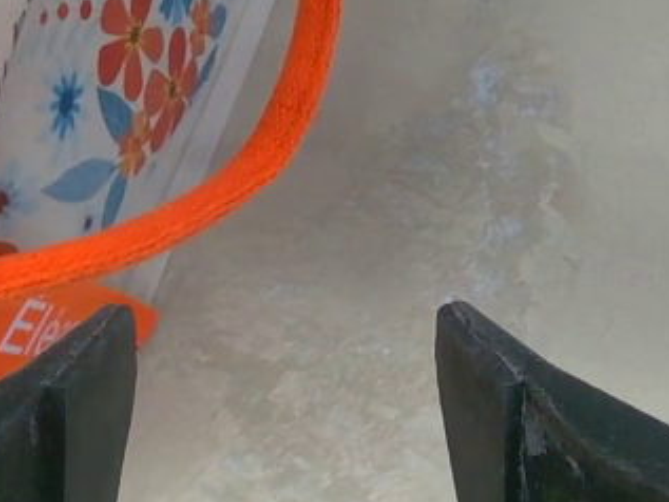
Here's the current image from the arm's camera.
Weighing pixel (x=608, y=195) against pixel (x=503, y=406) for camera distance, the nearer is pixel (x=503, y=406).
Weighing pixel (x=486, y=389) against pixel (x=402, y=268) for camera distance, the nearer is pixel (x=486, y=389).
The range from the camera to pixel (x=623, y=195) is 0.39 metres.
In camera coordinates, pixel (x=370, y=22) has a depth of 0.40 metres.
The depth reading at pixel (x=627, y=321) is 0.38 metres.
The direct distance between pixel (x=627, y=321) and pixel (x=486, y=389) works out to 0.29 metres.
